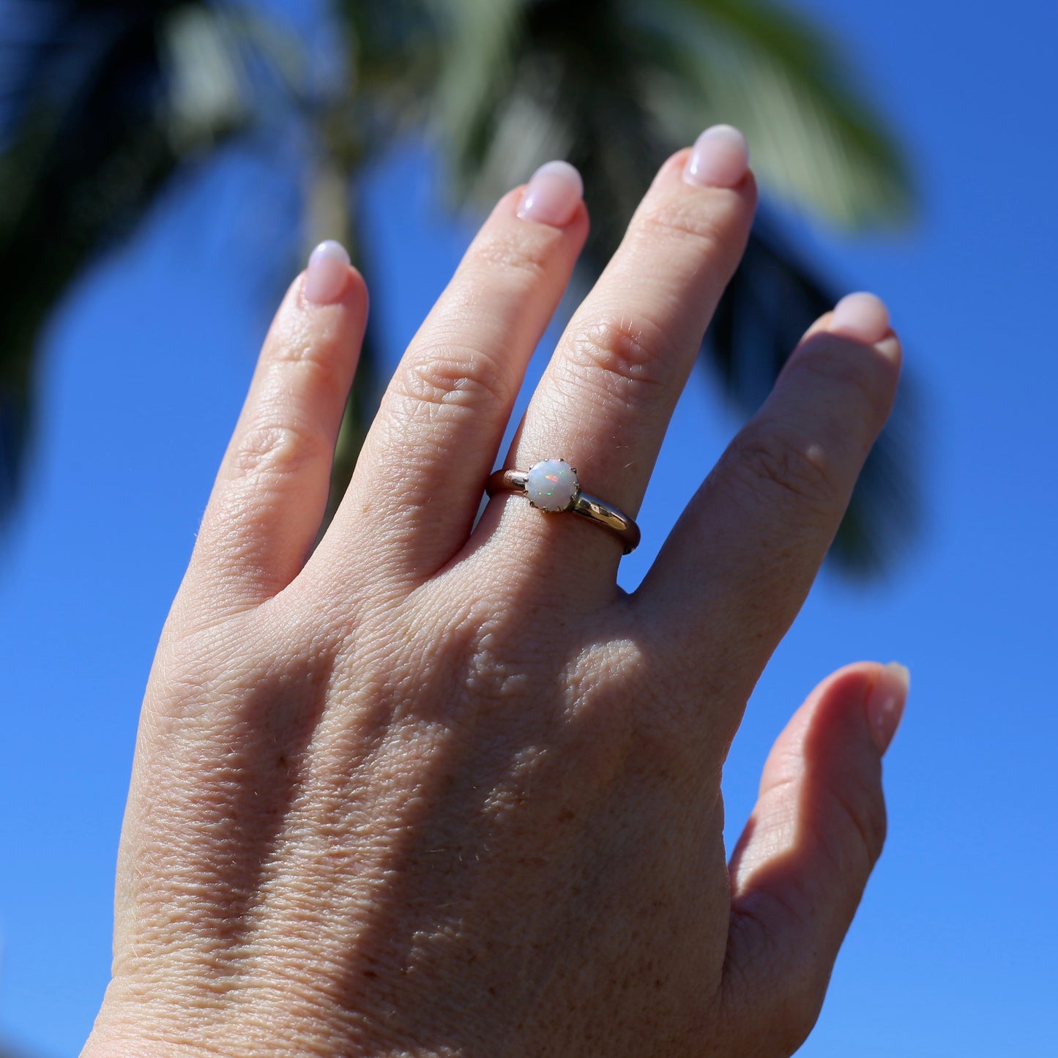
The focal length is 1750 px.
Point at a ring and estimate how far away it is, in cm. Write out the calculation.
Pixel: (564, 496)
Edge pixels: (497, 470), (639, 534)
Size in the image = sqrt((639 - 497)^2 + (534 - 470)^2) = 156 px
Actual size: about 2.0 cm
Depth = focal length * actual size / size in the image = 1750 * 2.0 / 156 = 22.4 cm
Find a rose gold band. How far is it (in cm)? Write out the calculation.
Pixel: (573, 506)
Edge pixels: (491, 474), (639, 532)
Size in the image = sqrt((639 - 491)^2 + (532 - 474)^2) = 159 px
Actual size: about 2.1 cm
Depth = focal length * actual size / size in the image = 1750 * 2.1 / 159 = 23.1 cm
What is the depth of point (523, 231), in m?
0.254
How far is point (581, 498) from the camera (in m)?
0.227
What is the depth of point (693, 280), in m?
0.249
